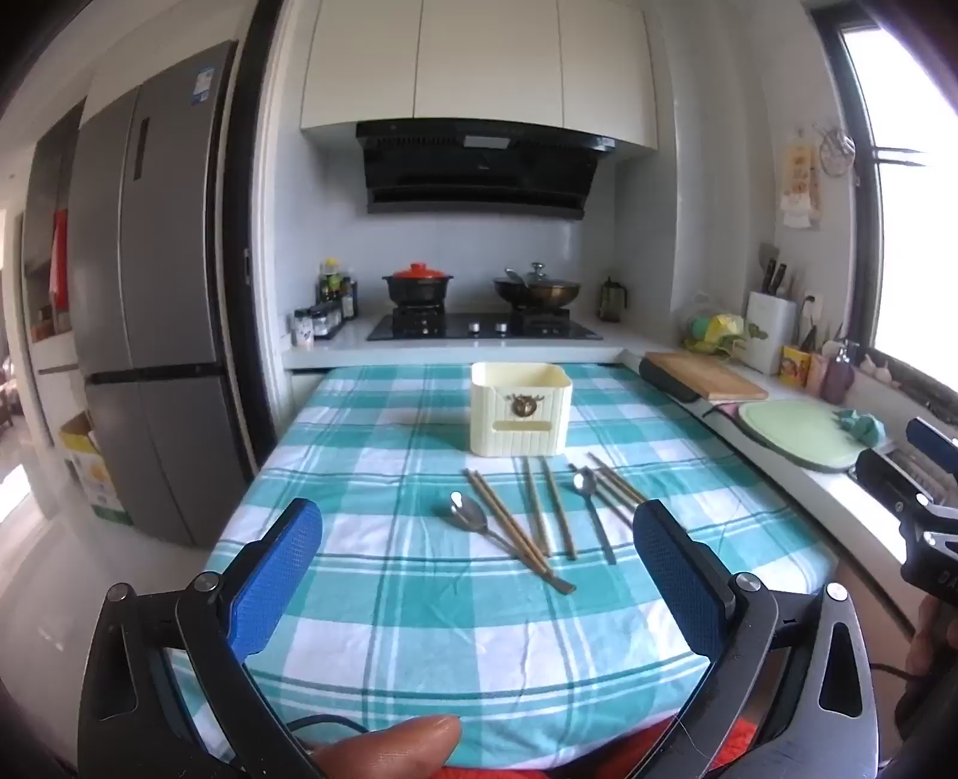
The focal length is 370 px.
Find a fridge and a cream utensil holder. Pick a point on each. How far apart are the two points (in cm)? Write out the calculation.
Fridge: pixel (164, 404), depth ≈ 90.5 cm
Cream utensil holder: pixel (520, 404), depth ≈ 57.1 cm
Difference in the image plane ≈ 110.0 cm
Depth difference = 90.5 - 57.1 = 33.4 cm
Total distance = √(difference in the image plane² + depth difference²) = √(110.0² + 33.4²) = 115.0 cm
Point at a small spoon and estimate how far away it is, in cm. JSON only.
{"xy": [584, 482], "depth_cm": 51.5}
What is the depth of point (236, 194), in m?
0.71
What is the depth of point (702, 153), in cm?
92.6
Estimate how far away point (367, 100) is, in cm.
87.4
